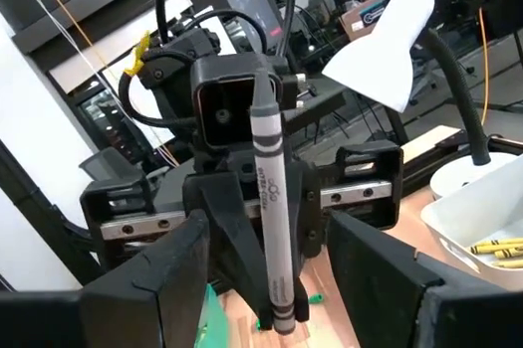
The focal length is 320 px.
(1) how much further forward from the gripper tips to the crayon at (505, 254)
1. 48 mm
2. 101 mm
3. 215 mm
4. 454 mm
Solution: 3
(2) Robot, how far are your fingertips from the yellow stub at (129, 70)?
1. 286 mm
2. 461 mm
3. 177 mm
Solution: 3
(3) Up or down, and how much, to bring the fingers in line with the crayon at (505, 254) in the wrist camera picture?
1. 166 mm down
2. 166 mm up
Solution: 1
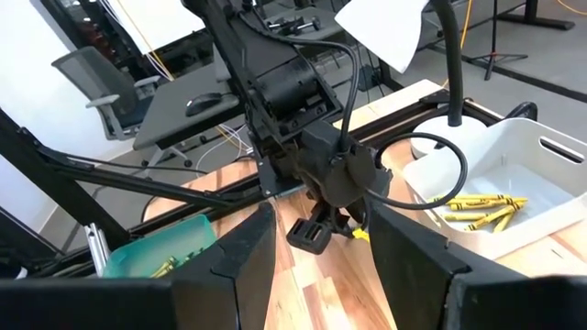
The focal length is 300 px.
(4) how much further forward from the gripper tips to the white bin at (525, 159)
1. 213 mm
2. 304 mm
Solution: 2
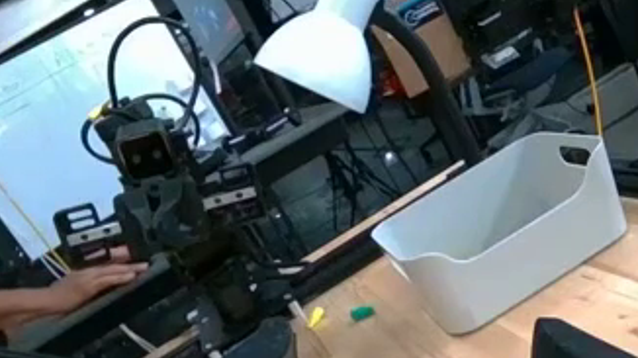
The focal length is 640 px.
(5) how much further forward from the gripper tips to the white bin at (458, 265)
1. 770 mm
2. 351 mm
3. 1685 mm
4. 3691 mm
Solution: 2
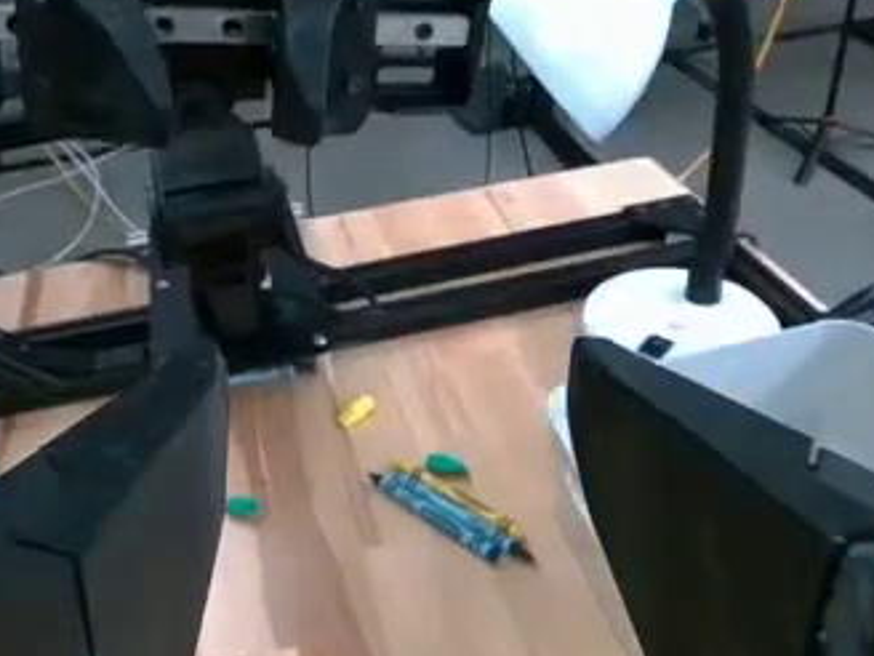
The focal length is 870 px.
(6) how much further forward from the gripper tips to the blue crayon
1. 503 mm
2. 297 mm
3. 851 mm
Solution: 2
